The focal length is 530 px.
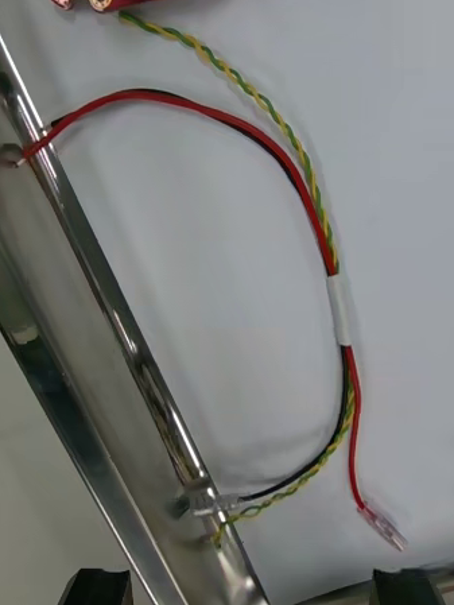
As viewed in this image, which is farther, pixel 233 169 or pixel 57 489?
pixel 57 489

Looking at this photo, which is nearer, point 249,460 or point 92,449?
point 92,449

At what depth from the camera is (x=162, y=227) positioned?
0.164 meters

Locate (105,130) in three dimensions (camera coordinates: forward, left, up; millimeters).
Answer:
(157, 35, 50)

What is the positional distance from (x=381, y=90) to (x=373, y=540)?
0.156m

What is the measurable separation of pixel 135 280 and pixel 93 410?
42mm

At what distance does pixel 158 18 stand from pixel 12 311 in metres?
0.088

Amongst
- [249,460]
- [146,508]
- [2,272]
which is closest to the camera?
[2,272]

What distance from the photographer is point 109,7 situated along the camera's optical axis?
14.2 centimetres

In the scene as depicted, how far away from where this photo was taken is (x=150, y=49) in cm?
15.0

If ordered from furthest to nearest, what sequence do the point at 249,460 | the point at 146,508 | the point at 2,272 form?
the point at 249,460 → the point at 146,508 → the point at 2,272

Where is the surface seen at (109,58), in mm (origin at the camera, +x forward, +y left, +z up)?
(151, 32, 67)

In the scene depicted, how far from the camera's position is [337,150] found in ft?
0.502

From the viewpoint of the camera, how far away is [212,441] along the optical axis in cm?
18.6

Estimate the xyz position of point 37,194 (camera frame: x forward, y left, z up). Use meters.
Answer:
(0.156, 0.054, 0.031)

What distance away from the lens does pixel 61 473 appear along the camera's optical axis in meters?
0.197

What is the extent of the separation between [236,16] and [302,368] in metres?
0.105

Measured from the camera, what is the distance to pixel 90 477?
158 millimetres

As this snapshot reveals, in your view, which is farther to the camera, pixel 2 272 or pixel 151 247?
pixel 151 247

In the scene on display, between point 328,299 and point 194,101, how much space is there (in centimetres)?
7.0

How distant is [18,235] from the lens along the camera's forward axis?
0.488 feet

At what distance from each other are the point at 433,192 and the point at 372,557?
5.37 inches

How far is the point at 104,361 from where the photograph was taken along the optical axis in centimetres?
16.3
